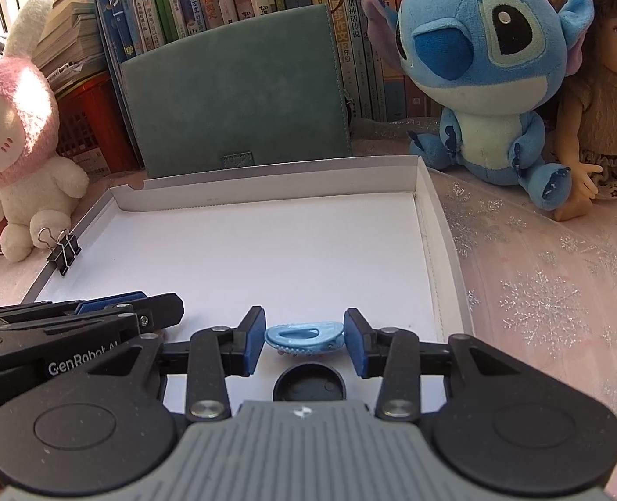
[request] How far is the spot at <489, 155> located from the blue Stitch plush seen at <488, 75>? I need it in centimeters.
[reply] Approx. 7.1 centimeters
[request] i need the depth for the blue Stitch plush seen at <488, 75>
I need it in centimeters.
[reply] Approx. 16.8 centimeters
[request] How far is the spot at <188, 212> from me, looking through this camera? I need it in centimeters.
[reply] Approx. 28.4 centimeters
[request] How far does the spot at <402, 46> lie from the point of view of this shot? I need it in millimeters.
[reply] Approx. 210 millimeters
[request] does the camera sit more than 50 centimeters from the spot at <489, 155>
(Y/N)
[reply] N
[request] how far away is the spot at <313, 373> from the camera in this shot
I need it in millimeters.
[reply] Approx. 149 millimeters
